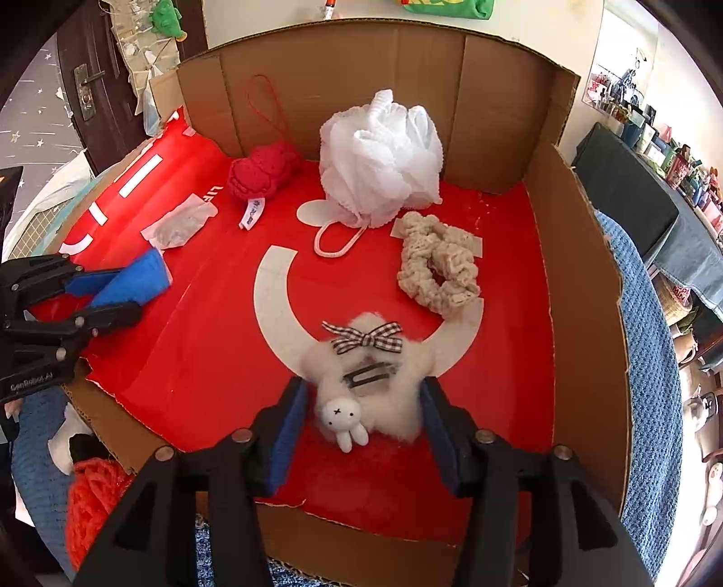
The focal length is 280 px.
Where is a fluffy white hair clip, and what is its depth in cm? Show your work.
Position in the image: (342, 365)
Opposite edges: (317, 388), (432, 369)
Apparent size = √((432 - 317)² + (388 - 369)²) = 117 px
Physical size ≈ 5.2 cm
Distance from the camera = focal length · physical size / apparent size = 280 · 5.2 / 117 = 12.4 cm
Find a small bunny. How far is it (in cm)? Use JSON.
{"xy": [340, 414], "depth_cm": 10.2}
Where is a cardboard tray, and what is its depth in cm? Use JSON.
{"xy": [498, 102], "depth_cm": 13.9}
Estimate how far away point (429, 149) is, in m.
0.154
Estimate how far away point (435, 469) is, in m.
0.104
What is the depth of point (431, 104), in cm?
16.1
